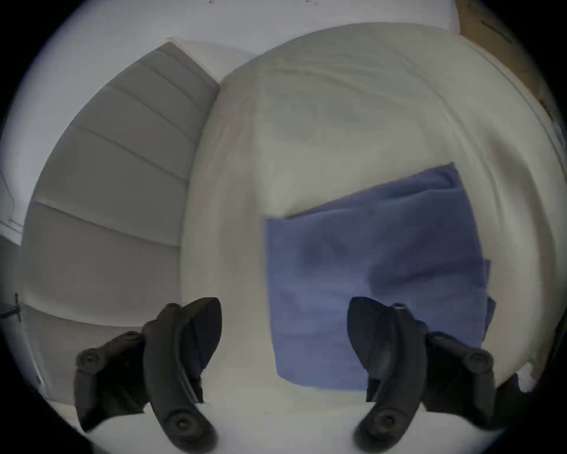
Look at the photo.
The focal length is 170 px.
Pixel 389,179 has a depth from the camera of 15.3 cm.
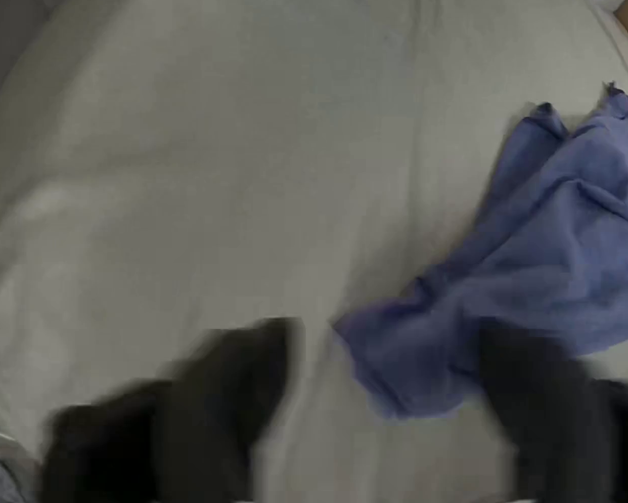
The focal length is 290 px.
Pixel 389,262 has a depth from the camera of 18.0 cm.
